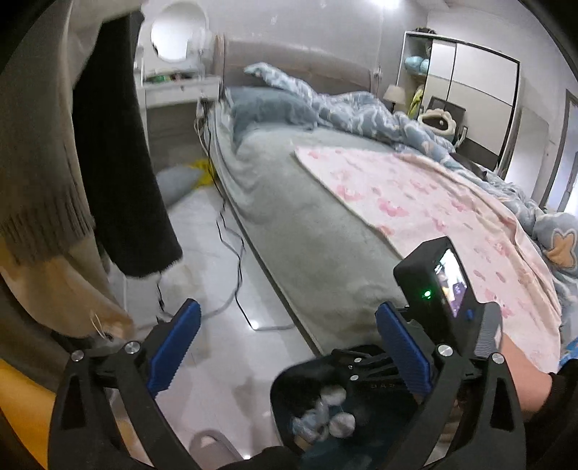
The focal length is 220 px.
Question: How far does the spot at pixel <232, 54> lie from the point of view of this shot in cm?
Answer: Estimated at 110.9 centimetres.

Question: distance from camera to the spot at pixel <193, 401> in cm?
Answer: The camera is 42.5 centimetres from the spot at pixel <193, 401>.

Question: What is the distance between the camera and the spot at pixel <398, 349> in cm?
Answer: I'd estimate 8.2 centimetres.

Question: Is the spot at pixel <467, 218> more distant from the camera than 85 centimetres?
Answer: nope

Question: Range to the spot at pixel <173, 178> in cm?
Answer: Depth: 113.1 centimetres.

